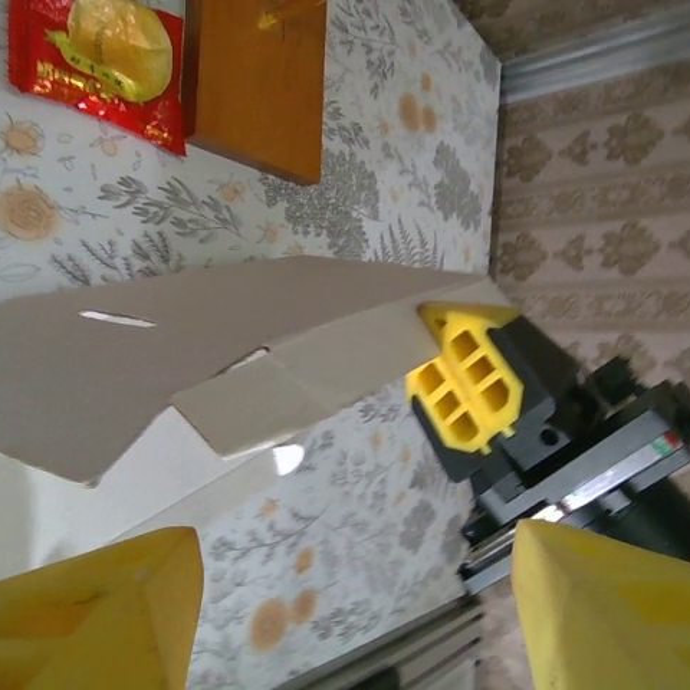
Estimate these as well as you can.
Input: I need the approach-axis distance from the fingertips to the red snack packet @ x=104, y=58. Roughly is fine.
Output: Around 27 cm forward.
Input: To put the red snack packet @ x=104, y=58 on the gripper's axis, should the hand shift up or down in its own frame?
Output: The gripper should go up.
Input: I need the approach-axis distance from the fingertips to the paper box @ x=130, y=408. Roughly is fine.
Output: Around 5 cm forward.
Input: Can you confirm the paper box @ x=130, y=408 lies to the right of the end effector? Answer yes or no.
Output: no
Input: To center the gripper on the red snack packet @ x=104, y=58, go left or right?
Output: Left for the red snack packet @ x=104, y=58.
